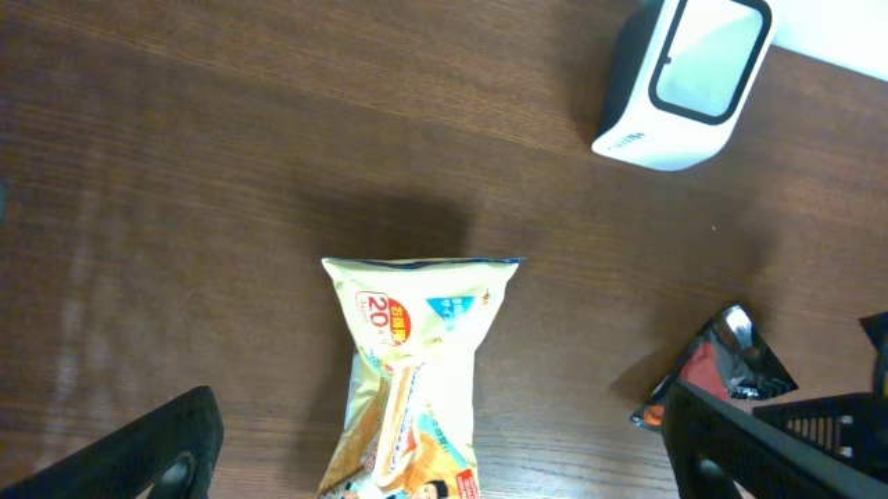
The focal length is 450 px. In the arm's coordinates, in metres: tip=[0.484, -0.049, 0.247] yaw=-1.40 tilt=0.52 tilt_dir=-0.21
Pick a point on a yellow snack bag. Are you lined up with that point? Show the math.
Yellow snack bag: pixel (421, 304)
Where the gripper would land: (381, 312)
Error right in the picture ≈ 0.025 m
Error up in the picture ≈ 0.005 m
Picture right, in the arm's axes = (cos(yaw), sin(yaw)) = (cos(-1.40), sin(-1.40)) = (0.170, -0.985)
Picture up, in the arm's axes = (-sin(yaw), cos(yaw)) = (0.985, 0.170)
Move = error right * picture right + error up * picture up = 0.025 * (0.170, -0.985) + 0.005 * (0.985, 0.170) = (0.009, -0.024) m
Target = tip + move = (0.484, -0.049) + (0.009, -0.024) = (0.493, -0.073) m
Length of the move = sqrt(0.009^2 + (-0.024)^2) = 0.026 m
Lined up (within 0.02 m)? 0.026 >= 0.02, so no
